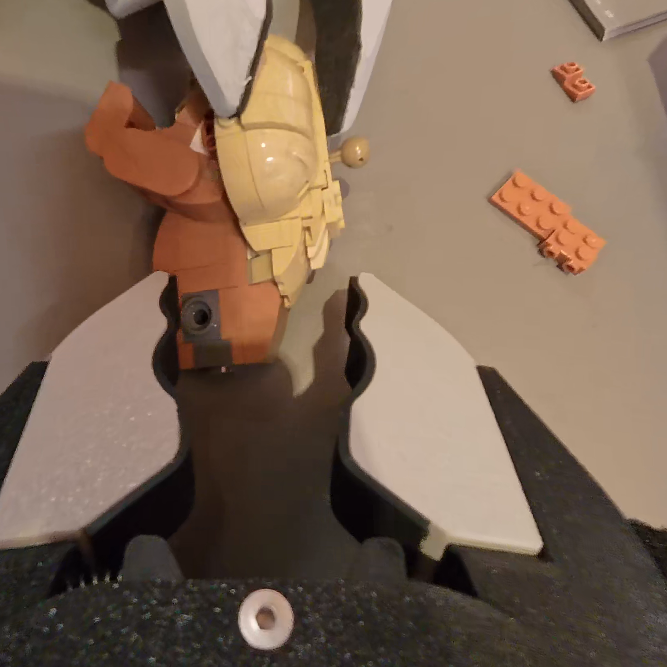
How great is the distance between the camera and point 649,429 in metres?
0.17

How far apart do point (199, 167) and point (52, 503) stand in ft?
0.30

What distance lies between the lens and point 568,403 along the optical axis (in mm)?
164

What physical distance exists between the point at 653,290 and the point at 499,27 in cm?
12.3

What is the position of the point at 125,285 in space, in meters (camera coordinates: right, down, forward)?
(-0.079, -0.018, 0.156)

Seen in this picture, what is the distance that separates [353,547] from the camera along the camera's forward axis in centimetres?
14.6

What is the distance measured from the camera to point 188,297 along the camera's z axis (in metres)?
0.13

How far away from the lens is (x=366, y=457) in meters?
0.08

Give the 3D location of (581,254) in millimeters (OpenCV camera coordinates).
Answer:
(82, -28, 168)

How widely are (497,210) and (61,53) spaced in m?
0.20

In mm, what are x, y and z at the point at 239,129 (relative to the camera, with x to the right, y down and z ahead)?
(-25, -52, 109)

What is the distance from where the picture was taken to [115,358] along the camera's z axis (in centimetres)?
8.7

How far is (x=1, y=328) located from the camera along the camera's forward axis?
148 millimetres

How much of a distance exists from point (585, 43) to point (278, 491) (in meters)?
0.22

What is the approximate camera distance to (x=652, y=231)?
181 millimetres

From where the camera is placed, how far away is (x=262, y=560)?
0.14 metres
